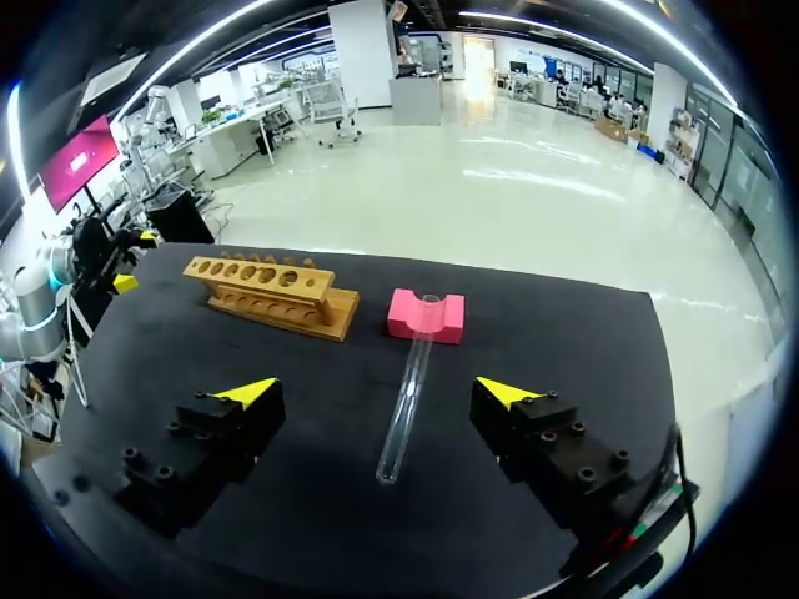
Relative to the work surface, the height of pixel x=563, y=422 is 0.185 m.
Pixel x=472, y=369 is 0.000 m above the work surface.
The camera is 0.266 m above the work surface.
